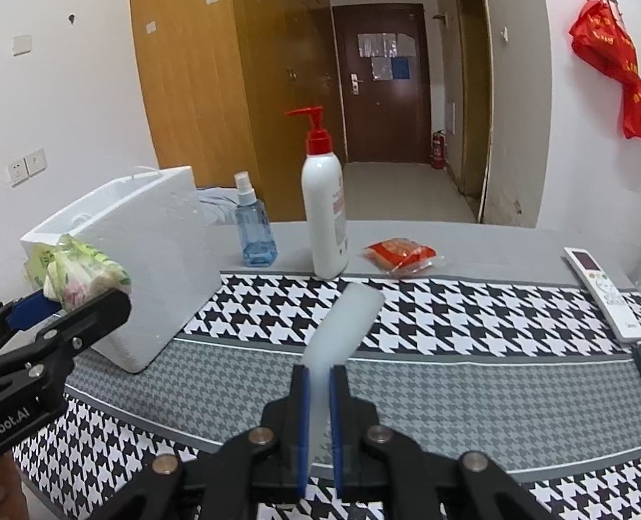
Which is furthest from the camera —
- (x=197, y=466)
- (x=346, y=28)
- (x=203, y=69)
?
(x=346, y=28)

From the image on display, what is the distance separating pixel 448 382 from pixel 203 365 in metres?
0.229

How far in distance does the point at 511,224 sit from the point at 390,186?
5.175ft

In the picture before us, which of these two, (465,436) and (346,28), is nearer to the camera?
(465,436)

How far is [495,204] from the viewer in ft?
5.657

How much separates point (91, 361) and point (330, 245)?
32.7cm

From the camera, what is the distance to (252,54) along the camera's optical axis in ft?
4.096

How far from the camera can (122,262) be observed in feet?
0.810

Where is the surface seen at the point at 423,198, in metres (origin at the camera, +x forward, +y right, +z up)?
(2.607, 0.897, 0.553)

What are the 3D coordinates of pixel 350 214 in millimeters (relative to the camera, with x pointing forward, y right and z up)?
(2414, 233, 355)

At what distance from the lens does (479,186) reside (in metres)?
2.522

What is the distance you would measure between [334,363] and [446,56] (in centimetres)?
364.0

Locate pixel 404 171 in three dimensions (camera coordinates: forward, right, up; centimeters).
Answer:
(330.1, 92.2, 99.3)

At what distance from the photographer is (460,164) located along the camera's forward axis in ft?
8.572

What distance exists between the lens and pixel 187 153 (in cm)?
144.5

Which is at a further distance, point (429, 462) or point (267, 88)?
point (267, 88)

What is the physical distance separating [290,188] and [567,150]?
4.979 feet

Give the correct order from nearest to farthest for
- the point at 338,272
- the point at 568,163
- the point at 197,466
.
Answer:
the point at 197,466 < the point at 338,272 < the point at 568,163

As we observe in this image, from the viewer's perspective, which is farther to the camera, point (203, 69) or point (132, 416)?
point (203, 69)

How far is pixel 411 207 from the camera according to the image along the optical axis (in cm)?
244.0

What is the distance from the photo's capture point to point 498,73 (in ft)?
4.448

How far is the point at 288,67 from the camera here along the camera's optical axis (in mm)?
1718

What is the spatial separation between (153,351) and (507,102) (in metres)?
1.849
